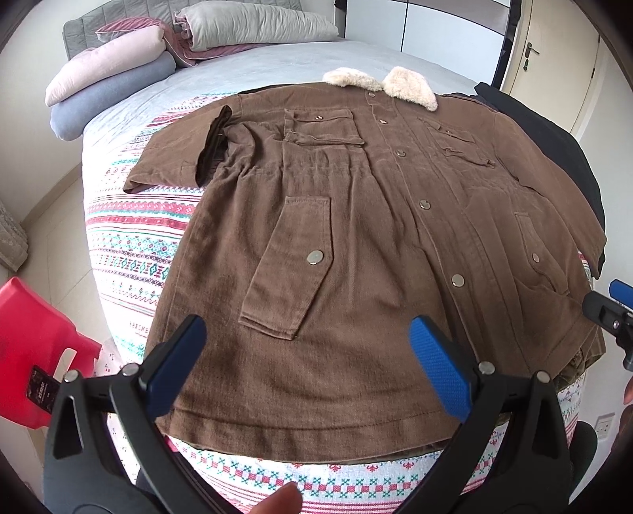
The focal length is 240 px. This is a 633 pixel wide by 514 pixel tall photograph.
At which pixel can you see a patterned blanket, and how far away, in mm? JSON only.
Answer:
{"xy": [131, 245], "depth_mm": 244}

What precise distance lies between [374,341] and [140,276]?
24.5cm

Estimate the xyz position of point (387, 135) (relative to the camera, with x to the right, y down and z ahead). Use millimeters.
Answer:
(135, -194, 358)

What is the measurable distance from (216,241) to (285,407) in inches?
6.52

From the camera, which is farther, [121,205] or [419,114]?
[419,114]

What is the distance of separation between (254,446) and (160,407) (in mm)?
110

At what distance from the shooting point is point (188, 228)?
0.230m

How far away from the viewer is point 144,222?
0.264m

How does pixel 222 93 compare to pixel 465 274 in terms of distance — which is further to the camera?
pixel 222 93

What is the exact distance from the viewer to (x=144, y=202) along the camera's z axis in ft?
0.936

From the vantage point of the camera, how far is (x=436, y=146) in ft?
1.168

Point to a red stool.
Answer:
[28,344]

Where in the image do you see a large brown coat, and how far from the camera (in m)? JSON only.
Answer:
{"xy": [356, 245], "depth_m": 0.225}

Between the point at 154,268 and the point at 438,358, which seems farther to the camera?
the point at 154,268

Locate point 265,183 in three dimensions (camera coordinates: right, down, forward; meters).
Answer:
(-0.050, -0.081, 0.280)

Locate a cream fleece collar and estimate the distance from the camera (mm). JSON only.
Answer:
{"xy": [407, 85], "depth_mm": 416}

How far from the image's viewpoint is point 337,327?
0.624ft

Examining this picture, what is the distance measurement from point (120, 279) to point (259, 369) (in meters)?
0.196

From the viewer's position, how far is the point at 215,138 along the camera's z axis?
31.2 cm

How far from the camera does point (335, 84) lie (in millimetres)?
418

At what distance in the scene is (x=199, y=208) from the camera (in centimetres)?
24.6

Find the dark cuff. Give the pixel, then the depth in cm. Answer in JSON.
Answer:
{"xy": [214, 150], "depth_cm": 31.3}
